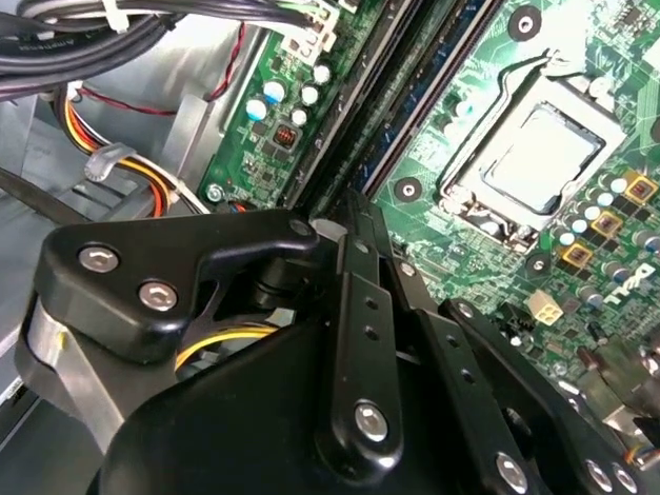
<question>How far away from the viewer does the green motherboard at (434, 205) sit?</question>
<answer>approx. 186 millimetres</answer>
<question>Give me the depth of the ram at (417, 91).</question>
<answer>approx. 158 millimetres</answer>
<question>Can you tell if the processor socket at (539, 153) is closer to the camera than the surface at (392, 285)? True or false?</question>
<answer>false</answer>
